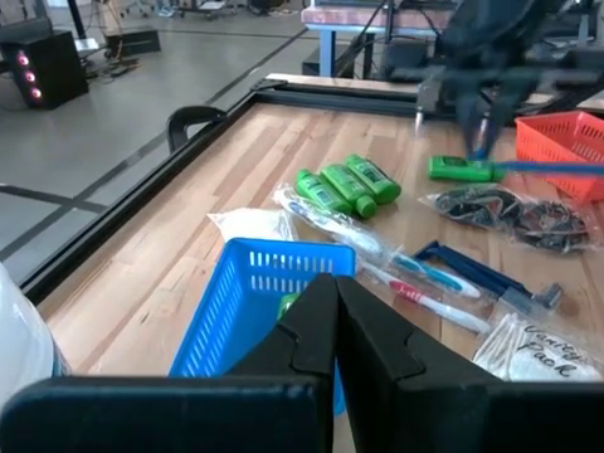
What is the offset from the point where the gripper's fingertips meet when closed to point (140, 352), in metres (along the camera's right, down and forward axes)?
(-0.145, 0.086, 0.229)

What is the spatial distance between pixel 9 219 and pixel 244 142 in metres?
2.047

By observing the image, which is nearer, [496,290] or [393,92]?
[496,290]

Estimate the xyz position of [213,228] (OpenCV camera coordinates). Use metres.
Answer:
(-0.105, 0.002, 0.481)

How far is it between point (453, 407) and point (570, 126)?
0.701 m

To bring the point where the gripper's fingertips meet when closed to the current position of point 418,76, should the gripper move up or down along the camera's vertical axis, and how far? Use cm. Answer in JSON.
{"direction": "up", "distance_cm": 16.3}

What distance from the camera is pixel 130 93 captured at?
3.770 m

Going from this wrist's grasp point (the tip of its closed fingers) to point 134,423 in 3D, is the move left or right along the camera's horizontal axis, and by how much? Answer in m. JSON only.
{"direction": "left", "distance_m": 0.023}

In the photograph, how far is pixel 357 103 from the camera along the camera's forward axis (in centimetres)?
77.1

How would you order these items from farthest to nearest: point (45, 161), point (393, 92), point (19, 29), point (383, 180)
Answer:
point (19, 29) > point (45, 161) > point (393, 92) > point (383, 180)

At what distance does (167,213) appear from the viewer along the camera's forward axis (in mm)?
506

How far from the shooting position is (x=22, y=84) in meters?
3.356

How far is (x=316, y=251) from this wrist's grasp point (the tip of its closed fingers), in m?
0.248

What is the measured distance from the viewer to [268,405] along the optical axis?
1.33 inches

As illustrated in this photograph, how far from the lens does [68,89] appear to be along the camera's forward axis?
3.581m

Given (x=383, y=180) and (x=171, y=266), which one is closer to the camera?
(x=171, y=266)

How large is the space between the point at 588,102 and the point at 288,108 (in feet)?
1.840

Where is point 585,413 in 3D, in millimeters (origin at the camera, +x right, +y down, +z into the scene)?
(24, 16, 35)

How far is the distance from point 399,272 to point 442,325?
0.066m

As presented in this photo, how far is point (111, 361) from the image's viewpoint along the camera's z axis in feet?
1.089

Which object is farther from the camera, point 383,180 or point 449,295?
point 383,180

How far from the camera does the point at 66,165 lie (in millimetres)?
2613

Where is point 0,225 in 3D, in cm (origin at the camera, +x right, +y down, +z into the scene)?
(-155.9, -0.3, 206.8)

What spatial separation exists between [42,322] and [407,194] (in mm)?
469

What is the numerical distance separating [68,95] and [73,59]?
1.016ft

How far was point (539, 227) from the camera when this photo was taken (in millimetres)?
462

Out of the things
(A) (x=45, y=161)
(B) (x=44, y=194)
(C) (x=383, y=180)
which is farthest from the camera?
(A) (x=45, y=161)
